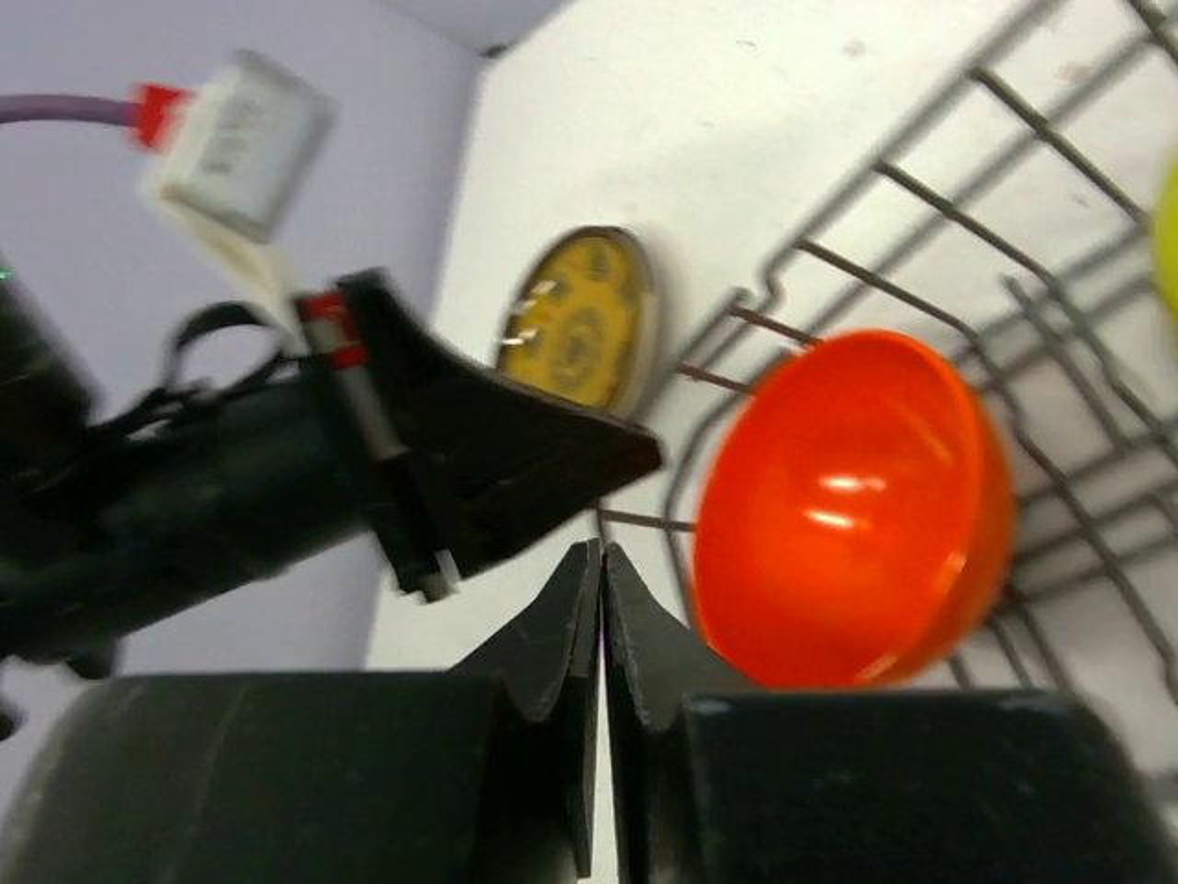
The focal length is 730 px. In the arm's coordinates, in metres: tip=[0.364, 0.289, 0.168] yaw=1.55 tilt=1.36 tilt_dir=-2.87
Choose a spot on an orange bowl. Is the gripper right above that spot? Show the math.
Orange bowl: pixel (856, 520)
Going straight down, the gripper lands at: (894, 587)
Gap right in the picture ~ -0.014 m
Gap up in the picture ~ 0.024 m
Picture right, in the arm's axes = (cos(yaw), sin(yaw)) = (cos(1.55), sin(1.55)) = (0.021, 1.000)
Picture up, in the arm's axes = (-sin(yaw), cos(yaw)) = (-1.000, 0.021)
Move = gap right * picture right + gap up * picture up = -0.014 * (0.021, 1.000) + 0.024 * (-1.000, 0.021) = (-0.024, -0.013) m
Target = tip + move = (0.364, 0.289) + (-0.024, -0.013) = (0.340, 0.276) m
Length of the move = sqrt((-0.024)**2 + (-0.013)**2) = 0.027 m
Lined up (within 0.02 m)? 0.027 >= 0.02, so no
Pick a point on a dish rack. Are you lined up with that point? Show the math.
Dish rack: pixel (1053, 323)
Going straight down, the gripper lands at: (894, 587)
Gap right in the picture ~ 0.038 m
Gap up in the picture ~ 0.085 m
Picture right, in the arm's axes = (cos(yaw), sin(yaw)) = (cos(1.55), sin(1.55)) = (0.021, 1.000)
Picture up, in the arm's axes = (-sin(yaw), cos(yaw)) = (-1.000, 0.021)
Move = gap right * picture right + gap up * picture up = 0.038 * (0.021, 1.000) + 0.085 * (-1.000, 0.021) = (-0.084, 0.040) m
Target = tip + move = (0.364, 0.289) + (-0.084, 0.040) = (0.280, 0.329) m
Length of the move = sqrt((-0.084)**2 + 0.040**2) = 0.093 m
Lined up (within 0.02 m)? 0.093 >= 0.02, so no
